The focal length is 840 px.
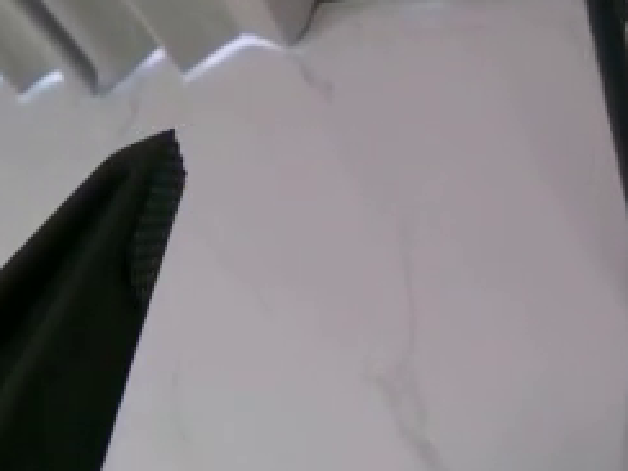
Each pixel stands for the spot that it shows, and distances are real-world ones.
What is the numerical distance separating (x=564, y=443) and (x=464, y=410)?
4.61 inches

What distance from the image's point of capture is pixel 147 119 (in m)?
1.439

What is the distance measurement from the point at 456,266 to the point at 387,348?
132mm

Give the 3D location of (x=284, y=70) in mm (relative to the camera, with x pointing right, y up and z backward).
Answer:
(-44, 272, -1383)

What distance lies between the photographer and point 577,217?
0.988m

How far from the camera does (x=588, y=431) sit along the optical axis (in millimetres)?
833

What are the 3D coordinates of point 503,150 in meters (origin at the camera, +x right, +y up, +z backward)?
(0.257, 0.114, -1.096)

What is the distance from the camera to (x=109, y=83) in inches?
61.37

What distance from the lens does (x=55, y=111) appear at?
1580mm

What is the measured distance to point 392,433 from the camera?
92.6 centimetres

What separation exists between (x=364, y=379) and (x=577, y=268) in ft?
0.918

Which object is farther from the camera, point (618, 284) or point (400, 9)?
point (400, 9)

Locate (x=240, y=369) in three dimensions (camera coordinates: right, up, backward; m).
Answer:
(-0.085, -0.164, -1.068)

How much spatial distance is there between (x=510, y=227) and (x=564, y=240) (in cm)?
7.3

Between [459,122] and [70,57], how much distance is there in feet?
2.502

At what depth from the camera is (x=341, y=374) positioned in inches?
39.37

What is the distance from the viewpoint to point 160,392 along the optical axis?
43.25 inches

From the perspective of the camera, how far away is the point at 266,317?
1097 mm

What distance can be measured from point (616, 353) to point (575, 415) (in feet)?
0.269
